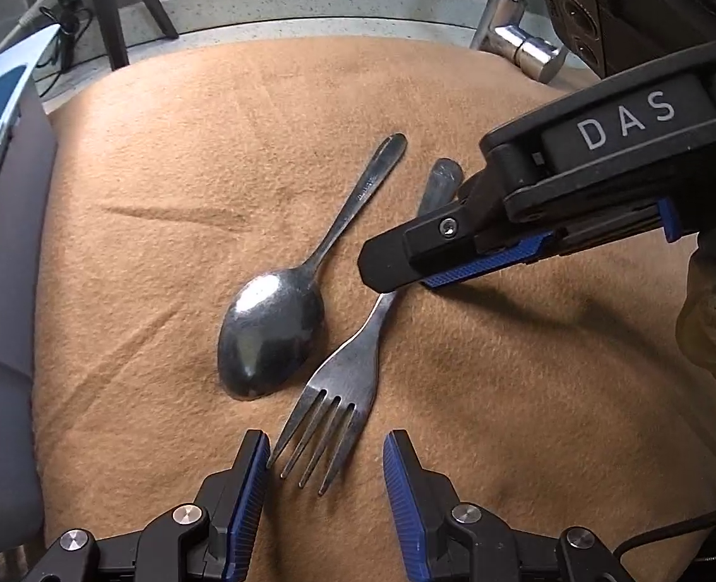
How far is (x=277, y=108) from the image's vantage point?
20.2 centimetres

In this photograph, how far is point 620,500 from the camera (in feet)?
0.419

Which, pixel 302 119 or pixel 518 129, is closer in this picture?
pixel 518 129

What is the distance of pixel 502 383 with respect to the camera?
146 mm

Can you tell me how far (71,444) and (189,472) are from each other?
49 mm

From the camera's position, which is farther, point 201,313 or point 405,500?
point 201,313

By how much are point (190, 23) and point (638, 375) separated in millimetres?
475

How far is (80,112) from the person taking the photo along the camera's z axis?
7.29 inches

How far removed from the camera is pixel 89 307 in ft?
0.423

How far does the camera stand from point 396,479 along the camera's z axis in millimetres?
97

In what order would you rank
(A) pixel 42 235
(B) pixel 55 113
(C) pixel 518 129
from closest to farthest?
(C) pixel 518 129 → (A) pixel 42 235 → (B) pixel 55 113

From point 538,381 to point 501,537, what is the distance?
0.097 meters

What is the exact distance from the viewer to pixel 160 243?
148 millimetres

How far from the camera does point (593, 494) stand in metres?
0.128

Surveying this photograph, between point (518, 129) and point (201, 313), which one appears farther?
point (201, 313)

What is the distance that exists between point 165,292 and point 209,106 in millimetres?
121

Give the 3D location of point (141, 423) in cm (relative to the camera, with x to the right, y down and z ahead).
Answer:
(-7.4, 4.4, 11.3)

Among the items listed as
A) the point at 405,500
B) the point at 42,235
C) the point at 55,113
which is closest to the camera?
the point at 405,500

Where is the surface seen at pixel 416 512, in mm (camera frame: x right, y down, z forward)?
(14, 49, 77)

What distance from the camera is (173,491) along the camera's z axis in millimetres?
104

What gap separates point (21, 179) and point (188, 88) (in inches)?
4.42

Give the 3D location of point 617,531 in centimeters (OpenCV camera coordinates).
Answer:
(12.1, 10.1, 12.1)

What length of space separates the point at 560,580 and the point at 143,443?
129mm
